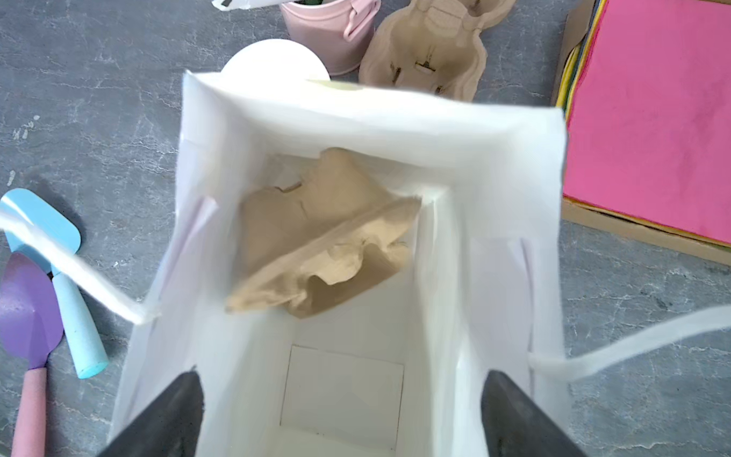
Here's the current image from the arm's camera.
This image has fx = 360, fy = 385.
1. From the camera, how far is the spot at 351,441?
Maybe 14.0 in.
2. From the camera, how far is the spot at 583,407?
Maybe 14.2 in.
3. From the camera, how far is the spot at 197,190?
Maybe 4.7 in.
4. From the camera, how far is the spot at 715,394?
Maybe 14.3 in.
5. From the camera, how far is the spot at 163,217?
Maybe 14.7 in.
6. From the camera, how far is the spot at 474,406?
Maybe 5.8 in.
